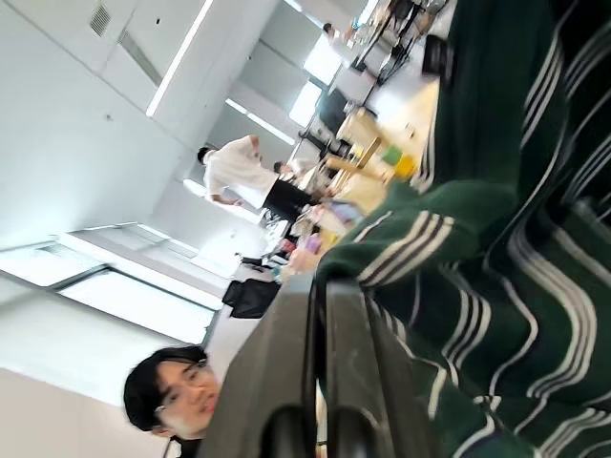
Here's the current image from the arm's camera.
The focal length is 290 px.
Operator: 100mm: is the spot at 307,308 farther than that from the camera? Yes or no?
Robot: No.
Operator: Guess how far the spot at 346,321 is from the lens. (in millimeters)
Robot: 68mm.
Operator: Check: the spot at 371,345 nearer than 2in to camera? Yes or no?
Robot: No.
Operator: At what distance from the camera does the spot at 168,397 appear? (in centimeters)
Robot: 72.1cm.
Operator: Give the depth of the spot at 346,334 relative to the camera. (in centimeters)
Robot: 6.5cm.
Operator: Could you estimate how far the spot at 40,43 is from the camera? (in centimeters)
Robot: 161.0cm.
